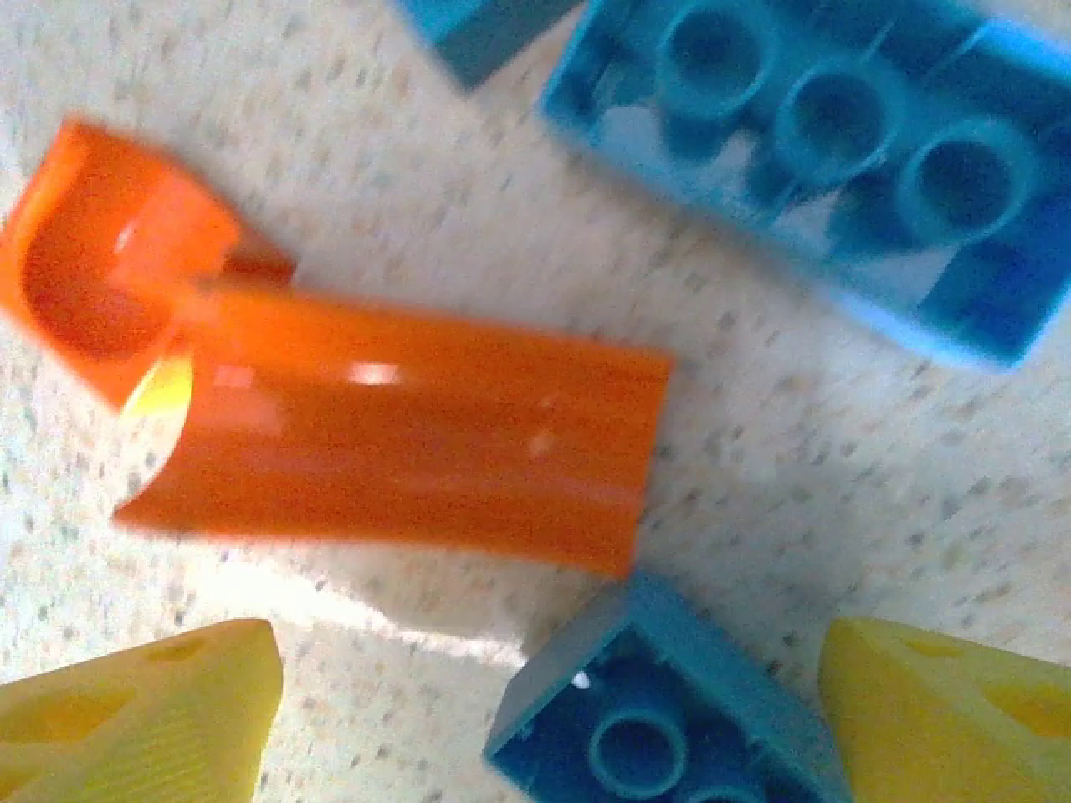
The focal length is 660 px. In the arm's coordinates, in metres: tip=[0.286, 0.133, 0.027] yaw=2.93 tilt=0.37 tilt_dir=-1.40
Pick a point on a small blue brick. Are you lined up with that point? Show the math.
Small blue brick: at (661, 728)
Spot straight below the gripper: (550, 642)
Offset right in the picture ≈ 0.016 m
Offset up in the picture ≈ -0.010 m
Picture right, in the arm's axes = (cos(yaw), sin(yaw)) = (cos(2.93), sin(2.93)) = (-0.978, 0.210)
Picture up, in the arm's axes = (-sin(yaw), cos(yaw)) = (-0.210, -0.978)
Move = offset right × picture right + offset up × picture up = 0.016 × (-0.978, 0.210) + (-0.010) × (-0.210, -0.978) = (-0.014, 0.013) m
New position = tip + move = (0.286, 0.133) + (-0.014, 0.013) = (0.272, 0.146) m
Distance to move = √((-0.014)² + 0.013²) = 0.019 m
Lined up (within 0.02 m)? 0.019 < 0.02, so yes
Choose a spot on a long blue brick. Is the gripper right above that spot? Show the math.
Long blue brick: at (822, 151)
Spot straight below the gripper: (550, 642)
Offset right in the picture ≈ 0.035 m
Offset up in the picture ≈ 0.067 m
Picture right, in the arm's axes = (cos(yaw), sin(yaw)) = (cos(2.93), sin(2.93)) = (-0.978, 0.210)
Picture up, in the arm's axes = (-sin(yaw), cos(yaw)) = (-0.210, -0.978)
Move = offset right × picture right + offset up × picture up = 0.035 × (-0.978, 0.210) + 0.067 × (-0.210, -0.978) = (-0.048, -0.058) m
New position = tip + move = (0.286, 0.133) + (-0.048, -0.058) = (0.238, 0.075) m
Distance to move = √((-0.048)² + (-0.058)²) = 0.075 m
Lined up (within 0.02 m)? 0.075 ≥ 0.02, so no
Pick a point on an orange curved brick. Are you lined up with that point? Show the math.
Orange curved brick: at (419, 435)
Spot straight below the gripper: (550, 642)
Offset right in the picture ≈ -0.017 m
Offset up in the picture ≈ 0.031 m
Picture right, in the arm's axes = (cos(yaw), sin(yaw)) = (cos(2.93), sin(2.93)) = (-0.978, 0.210)
Picture up, in the arm's axes = (-sin(yaw), cos(yaw)) = (-0.210, -0.978)
Move = offset right × picture right + offset up × picture up = -0.017 × (-0.978, 0.210) + 0.031 × (-0.210, -0.978) = (0.010, -0.034) m
New position = tip + move = (0.286, 0.133) + (0.010, -0.034) = (0.296, 0.099) m
Distance to move = √(0.010² + (-0.034)²) = 0.035 m
Lined up (within 0.02 m)? 0.035 ≥ 0.02, so no
